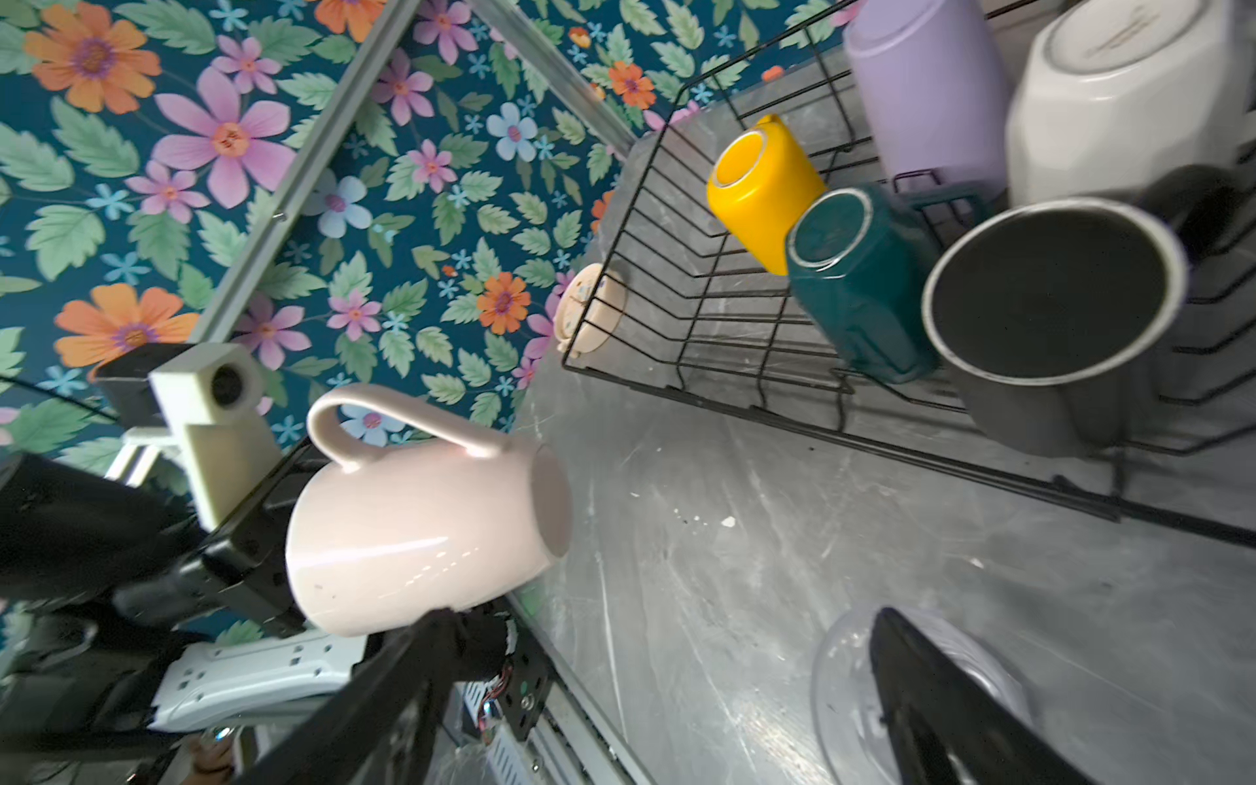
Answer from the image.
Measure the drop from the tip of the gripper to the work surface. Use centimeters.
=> 24.6
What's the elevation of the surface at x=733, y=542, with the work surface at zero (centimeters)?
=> 0.0
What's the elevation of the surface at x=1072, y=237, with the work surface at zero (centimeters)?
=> 12.2
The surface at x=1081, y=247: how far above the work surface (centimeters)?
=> 12.1
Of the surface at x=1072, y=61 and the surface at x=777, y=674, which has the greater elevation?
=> surface at x=1072, y=61
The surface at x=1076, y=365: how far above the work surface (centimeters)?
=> 12.1
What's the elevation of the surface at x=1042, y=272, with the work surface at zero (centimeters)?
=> 12.1
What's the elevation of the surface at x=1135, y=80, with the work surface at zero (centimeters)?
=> 13.5
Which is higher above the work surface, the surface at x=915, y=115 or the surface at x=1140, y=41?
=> surface at x=1140, y=41
